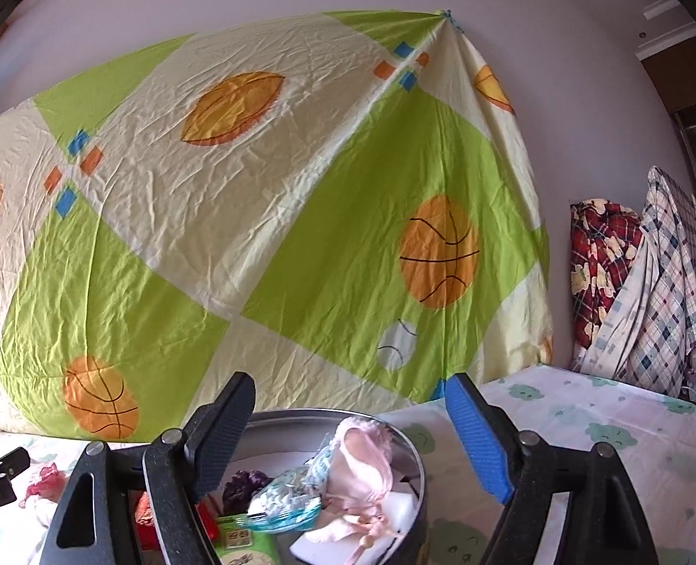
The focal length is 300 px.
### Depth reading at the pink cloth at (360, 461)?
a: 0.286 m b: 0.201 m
b

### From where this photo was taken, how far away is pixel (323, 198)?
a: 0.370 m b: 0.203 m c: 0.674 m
a

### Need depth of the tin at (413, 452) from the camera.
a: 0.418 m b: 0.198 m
b

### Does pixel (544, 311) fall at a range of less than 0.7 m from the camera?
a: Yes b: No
a

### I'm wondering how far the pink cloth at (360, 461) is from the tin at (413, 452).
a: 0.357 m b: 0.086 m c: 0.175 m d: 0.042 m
d

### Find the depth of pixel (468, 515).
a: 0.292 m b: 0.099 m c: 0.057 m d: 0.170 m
d

